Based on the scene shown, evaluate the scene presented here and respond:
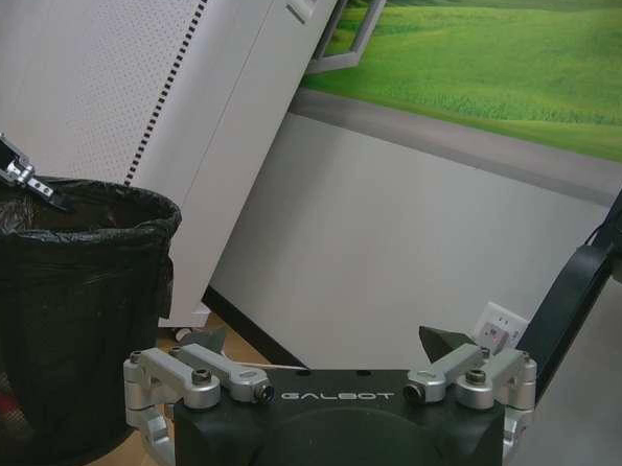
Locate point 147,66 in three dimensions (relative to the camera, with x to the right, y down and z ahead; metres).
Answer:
(-0.319, -0.326, 0.794)

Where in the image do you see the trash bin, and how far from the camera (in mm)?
[68, 310], 337 mm

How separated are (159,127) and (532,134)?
2.504 ft

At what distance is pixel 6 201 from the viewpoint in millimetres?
452

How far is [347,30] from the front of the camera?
122.9cm

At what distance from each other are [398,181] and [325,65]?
46.5cm

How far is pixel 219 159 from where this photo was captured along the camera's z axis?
868 mm

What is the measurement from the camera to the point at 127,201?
0.510 metres

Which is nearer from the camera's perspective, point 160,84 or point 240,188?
point 160,84

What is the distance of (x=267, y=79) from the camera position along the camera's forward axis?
34.59 inches

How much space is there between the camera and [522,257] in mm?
843

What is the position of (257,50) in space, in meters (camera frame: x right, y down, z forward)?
(-0.109, -0.370, 0.832)

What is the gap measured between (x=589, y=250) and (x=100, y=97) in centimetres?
96.2

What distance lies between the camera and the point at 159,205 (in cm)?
48.0

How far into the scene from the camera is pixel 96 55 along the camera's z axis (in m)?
0.942

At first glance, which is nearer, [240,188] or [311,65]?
[240,188]

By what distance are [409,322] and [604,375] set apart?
374 millimetres

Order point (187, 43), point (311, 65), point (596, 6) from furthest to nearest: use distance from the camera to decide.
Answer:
1. point (311, 65)
2. point (596, 6)
3. point (187, 43)
